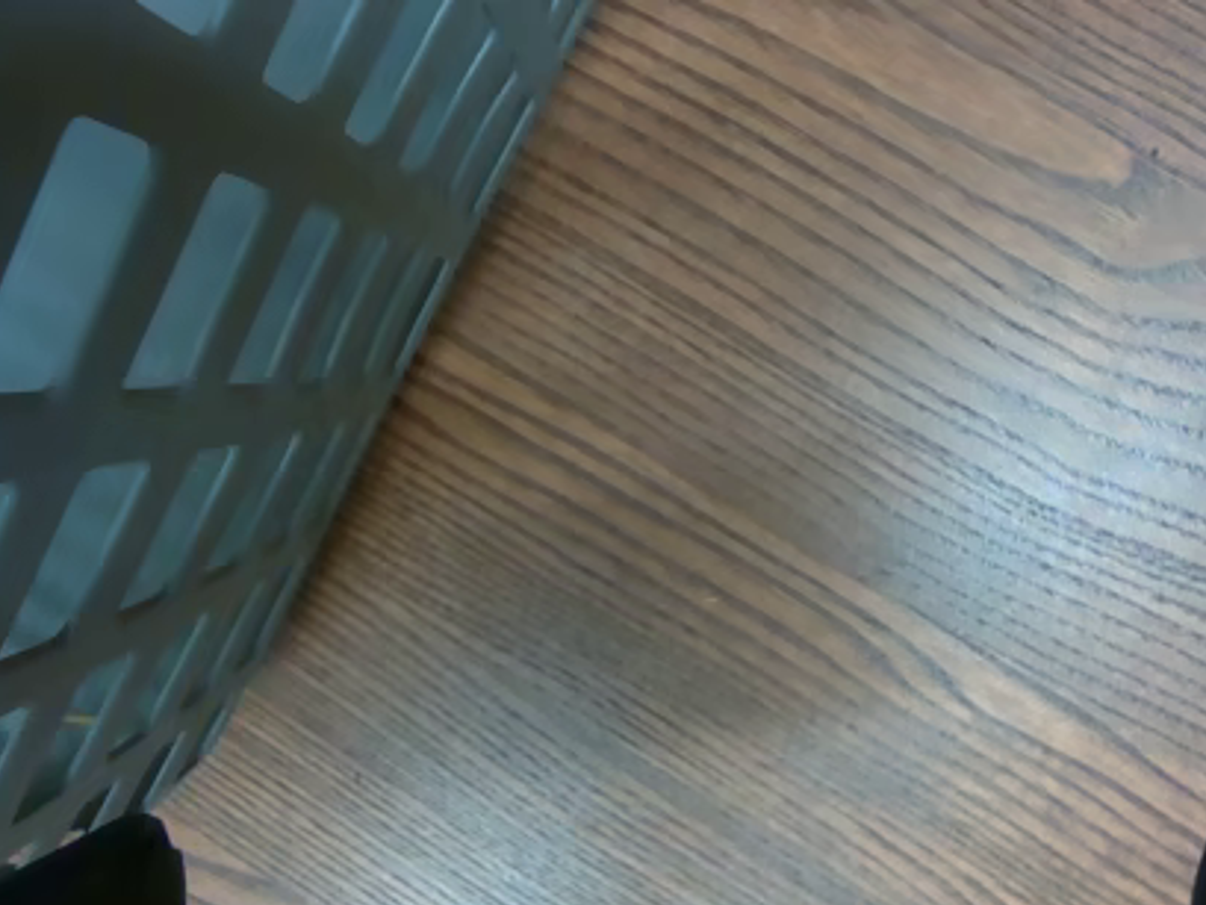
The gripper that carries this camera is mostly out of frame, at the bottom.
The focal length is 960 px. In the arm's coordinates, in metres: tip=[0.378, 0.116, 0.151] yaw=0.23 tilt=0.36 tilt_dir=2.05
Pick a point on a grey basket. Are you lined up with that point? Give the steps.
Grey basket: pixel (160, 210)
Going straight down, the gripper lands at: (727, 597)
Offset right in the image ≈ -0.052 m
Offset up in the image ≈ 0.066 m
Image right, in the arm's axes = (cos(yaw), sin(yaw)) = (cos(0.23), sin(0.23)) = (0.974, 0.228)
Image up, in the arm's axes = (-sin(yaw), cos(yaw)) = (-0.228, 0.974)
Move = offset right × image right + offset up × image up = -0.052 × (0.974, 0.228) + 0.066 × (-0.228, 0.974) = (-0.066, 0.052) m
New position = tip + move = (0.378, 0.116) + (-0.066, 0.052) = (0.312, 0.168) m
Distance to move = √((-0.066)² + 0.052²) = 0.084 m
Lined up (within 0.02 m)? 0.084 ≥ 0.02, so no
